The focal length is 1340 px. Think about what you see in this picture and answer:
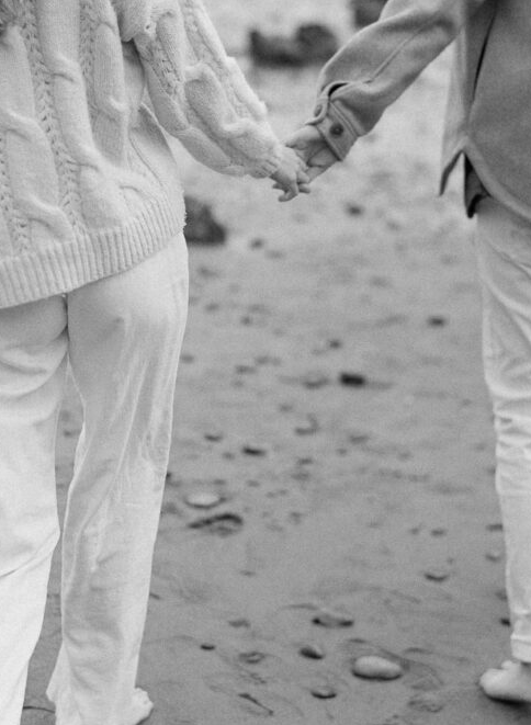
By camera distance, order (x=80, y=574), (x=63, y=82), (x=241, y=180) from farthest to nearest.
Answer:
(x=241, y=180), (x=80, y=574), (x=63, y=82)

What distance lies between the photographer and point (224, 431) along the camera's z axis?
4.53 meters

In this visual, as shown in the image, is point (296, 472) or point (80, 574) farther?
point (296, 472)

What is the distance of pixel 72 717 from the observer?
280 cm

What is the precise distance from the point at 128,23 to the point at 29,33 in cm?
18

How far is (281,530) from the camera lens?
3.89m

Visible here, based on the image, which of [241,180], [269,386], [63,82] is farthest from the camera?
[241,180]

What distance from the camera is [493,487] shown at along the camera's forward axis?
13.8 ft

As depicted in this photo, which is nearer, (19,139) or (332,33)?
(19,139)

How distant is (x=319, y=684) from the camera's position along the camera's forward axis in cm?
315

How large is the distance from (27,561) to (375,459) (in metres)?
2.08

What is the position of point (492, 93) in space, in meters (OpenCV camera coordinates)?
(0.50, -0.60, 2.96)

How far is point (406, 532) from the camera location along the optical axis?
12.8ft

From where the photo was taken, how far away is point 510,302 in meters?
3.01

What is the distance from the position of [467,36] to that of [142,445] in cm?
122

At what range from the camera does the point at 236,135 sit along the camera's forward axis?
8.48 ft

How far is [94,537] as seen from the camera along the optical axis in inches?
103

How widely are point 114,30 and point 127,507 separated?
36.5 inches

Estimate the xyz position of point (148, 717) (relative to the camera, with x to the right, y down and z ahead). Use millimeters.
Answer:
(-257, 781, 2981)

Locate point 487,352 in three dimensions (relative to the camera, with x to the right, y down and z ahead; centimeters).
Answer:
(52, -2, 314)

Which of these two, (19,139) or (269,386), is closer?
(19,139)

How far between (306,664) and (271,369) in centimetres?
197

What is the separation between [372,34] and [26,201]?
41.9 inches
